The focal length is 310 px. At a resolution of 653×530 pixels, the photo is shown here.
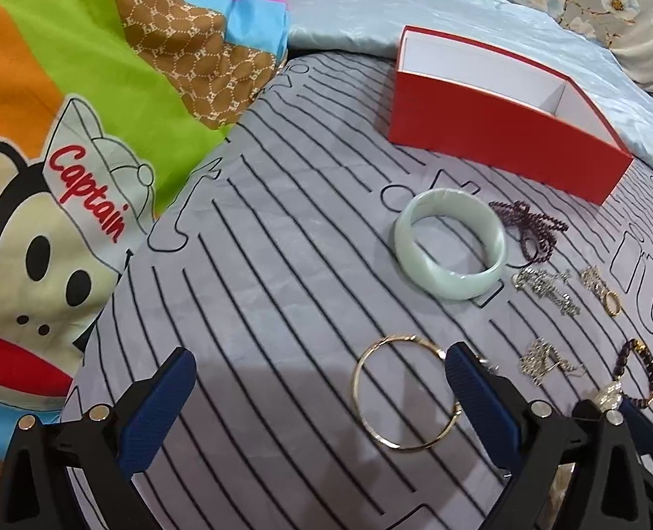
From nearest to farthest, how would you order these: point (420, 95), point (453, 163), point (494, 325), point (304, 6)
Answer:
point (494, 325) < point (420, 95) < point (453, 163) < point (304, 6)

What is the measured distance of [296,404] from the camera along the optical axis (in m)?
0.135

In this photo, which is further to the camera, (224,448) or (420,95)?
(420,95)

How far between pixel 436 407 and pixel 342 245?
10.5 centimetres

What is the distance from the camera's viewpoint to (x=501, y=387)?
7.8cm

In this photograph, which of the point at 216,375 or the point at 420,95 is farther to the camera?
the point at 420,95

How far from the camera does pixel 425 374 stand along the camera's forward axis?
14.3 centimetres

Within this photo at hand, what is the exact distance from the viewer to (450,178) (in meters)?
0.212

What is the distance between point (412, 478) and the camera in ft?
0.378

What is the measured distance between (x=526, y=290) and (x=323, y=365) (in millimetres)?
134

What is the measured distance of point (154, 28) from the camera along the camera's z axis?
20.9cm

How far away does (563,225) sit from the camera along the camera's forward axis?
0.175 meters

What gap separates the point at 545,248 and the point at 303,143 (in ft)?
0.663

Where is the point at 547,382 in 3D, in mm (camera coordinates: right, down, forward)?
(128, 69, 134)

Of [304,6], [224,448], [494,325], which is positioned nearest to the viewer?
[224,448]

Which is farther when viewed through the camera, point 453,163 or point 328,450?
point 453,163

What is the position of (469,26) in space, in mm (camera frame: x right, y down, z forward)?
(271, -439, 390)

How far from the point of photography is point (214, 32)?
0.283m

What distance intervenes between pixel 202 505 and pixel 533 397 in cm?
18.2

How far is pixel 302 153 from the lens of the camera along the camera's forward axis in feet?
0.729

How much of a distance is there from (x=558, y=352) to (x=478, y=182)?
0.456 feet

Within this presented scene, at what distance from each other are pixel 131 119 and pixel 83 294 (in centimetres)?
14.1

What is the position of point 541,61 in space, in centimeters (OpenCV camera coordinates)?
(36.7, -33.8, 33.1)
